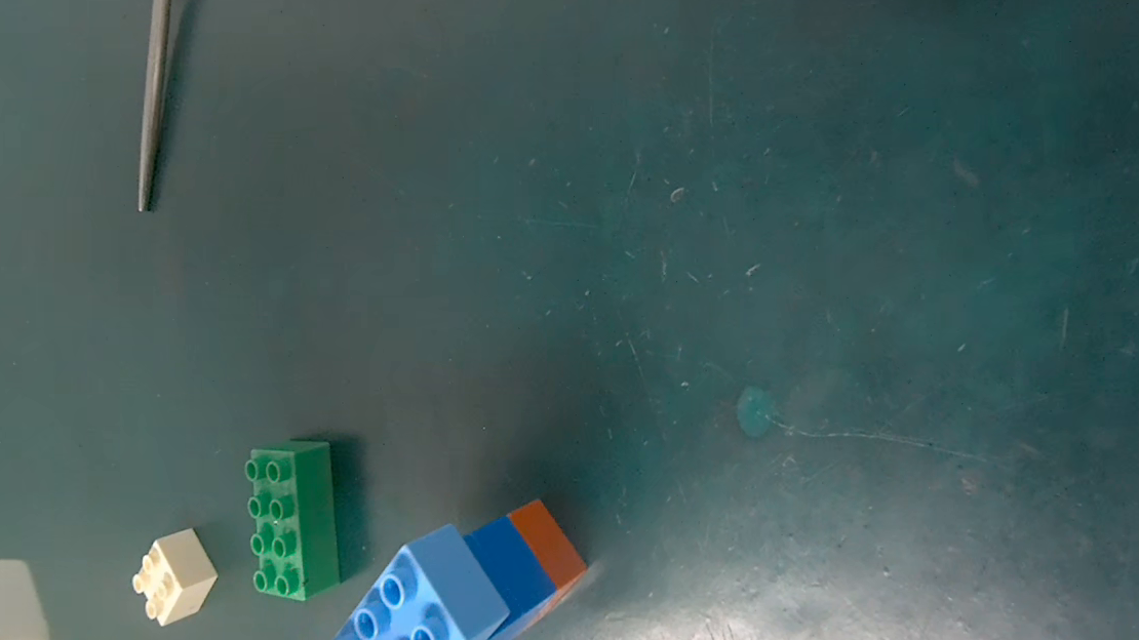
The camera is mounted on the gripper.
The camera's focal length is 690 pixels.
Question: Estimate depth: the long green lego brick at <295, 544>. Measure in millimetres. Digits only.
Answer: 320

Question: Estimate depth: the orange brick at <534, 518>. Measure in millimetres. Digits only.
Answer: 261

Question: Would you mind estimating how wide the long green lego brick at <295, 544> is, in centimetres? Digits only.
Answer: 3.9

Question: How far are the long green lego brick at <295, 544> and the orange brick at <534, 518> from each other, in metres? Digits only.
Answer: 0.136

